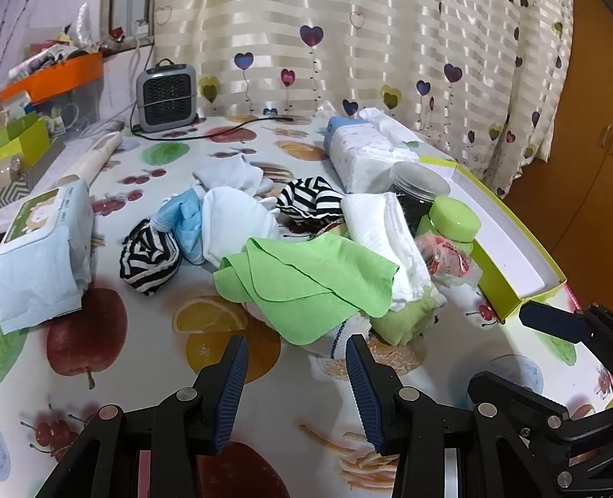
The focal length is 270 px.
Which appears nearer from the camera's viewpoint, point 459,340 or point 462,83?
point 459,340

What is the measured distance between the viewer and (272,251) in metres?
0.167

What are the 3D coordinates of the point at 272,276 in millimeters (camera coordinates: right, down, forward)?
(-20, 16, 154)

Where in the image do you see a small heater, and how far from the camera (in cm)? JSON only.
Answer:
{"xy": [166, 96], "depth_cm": 41.3}

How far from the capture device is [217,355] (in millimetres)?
163

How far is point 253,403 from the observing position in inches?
5.61

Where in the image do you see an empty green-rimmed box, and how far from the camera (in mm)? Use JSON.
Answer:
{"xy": [513, 254], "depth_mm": 300}

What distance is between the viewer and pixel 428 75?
2.034 ft

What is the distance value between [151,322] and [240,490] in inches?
5.12

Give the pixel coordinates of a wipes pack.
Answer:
(43, 254)

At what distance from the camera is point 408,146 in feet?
0.977

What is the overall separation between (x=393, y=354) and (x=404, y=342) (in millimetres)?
12

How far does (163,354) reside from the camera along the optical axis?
15.5 cm

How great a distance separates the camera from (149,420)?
62 millimetres

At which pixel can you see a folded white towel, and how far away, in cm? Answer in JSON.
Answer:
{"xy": [384, 231], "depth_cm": 19.4}

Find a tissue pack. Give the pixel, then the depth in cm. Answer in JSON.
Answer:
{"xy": [367, 153], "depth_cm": 29.3}

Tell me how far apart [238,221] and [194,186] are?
0.113m

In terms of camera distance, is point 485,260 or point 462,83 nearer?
point 485,260

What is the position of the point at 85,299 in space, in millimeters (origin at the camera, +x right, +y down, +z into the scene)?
(-186, 38, 170)

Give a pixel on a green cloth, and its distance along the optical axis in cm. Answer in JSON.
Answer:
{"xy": [309, 280], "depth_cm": 15.3}

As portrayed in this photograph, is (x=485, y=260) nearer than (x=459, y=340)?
No

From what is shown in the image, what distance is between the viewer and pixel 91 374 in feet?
0.425

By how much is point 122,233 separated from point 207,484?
24.1 centimetres
